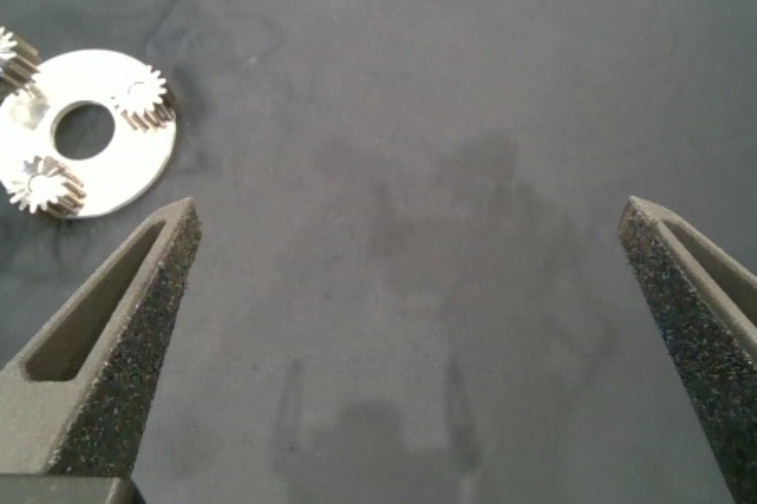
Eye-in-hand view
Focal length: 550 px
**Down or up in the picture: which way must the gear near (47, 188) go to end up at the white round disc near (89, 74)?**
up

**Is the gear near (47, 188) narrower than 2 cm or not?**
no

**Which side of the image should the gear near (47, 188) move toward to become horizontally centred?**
right

